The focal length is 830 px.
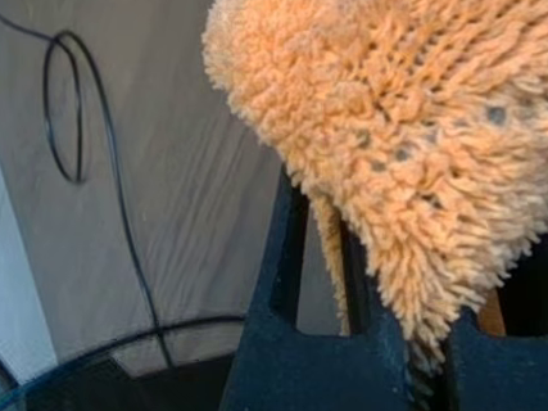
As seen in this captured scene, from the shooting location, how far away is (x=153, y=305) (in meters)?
0.866

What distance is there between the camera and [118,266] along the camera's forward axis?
934 millimetres

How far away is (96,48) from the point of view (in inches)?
35.53

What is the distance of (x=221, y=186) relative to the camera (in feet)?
2.261

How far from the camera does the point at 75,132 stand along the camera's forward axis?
3.325 feet

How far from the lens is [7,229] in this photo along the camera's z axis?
137.3 cm

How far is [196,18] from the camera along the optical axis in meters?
0.689
